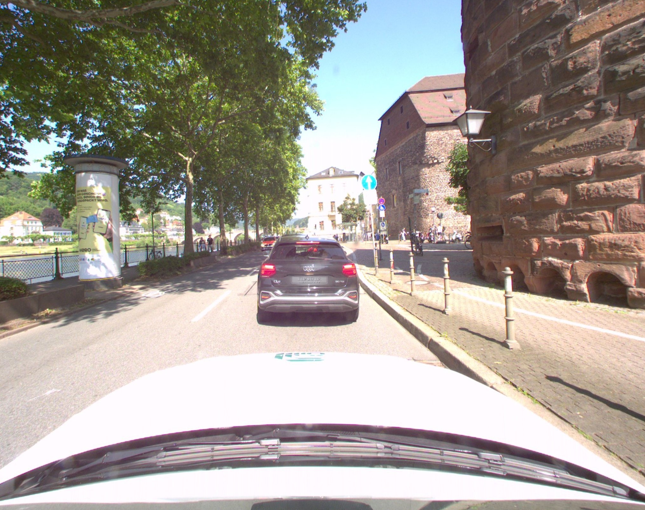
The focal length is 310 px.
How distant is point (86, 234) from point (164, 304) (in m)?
4.63

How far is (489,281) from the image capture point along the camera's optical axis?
25.1 ft

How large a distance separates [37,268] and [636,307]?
54.5ft

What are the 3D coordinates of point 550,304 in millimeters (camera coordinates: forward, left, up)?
(5476, -3676, -770)

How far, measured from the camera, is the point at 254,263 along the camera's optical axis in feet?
56.1

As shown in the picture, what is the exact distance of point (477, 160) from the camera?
7673 millimetres

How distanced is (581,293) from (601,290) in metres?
0.41

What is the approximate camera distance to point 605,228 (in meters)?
5.22

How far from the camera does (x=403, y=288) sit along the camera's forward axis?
754cm

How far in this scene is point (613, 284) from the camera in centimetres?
558

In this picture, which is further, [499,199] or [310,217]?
[310,217]

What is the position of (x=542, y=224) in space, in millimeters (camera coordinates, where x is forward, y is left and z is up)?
(5952, -3926, 571)

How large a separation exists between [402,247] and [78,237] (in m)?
20.2

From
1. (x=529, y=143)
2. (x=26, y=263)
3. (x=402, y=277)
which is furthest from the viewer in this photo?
(x=26, y=263)

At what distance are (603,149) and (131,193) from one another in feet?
74.3

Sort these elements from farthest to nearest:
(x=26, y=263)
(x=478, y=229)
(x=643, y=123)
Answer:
(x=26, y=263)
(x=478, y=229)
(x=643, y=123)

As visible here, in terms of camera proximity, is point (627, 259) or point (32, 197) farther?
point (32, 197)

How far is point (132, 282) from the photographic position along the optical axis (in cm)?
1124

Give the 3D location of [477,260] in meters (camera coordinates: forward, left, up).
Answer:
(8.24, -3.87, -0.11)

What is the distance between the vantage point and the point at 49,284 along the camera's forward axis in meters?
10.6

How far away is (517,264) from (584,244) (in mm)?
1186

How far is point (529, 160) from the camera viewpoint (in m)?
6.05

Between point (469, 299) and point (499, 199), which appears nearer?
point (469, 299)
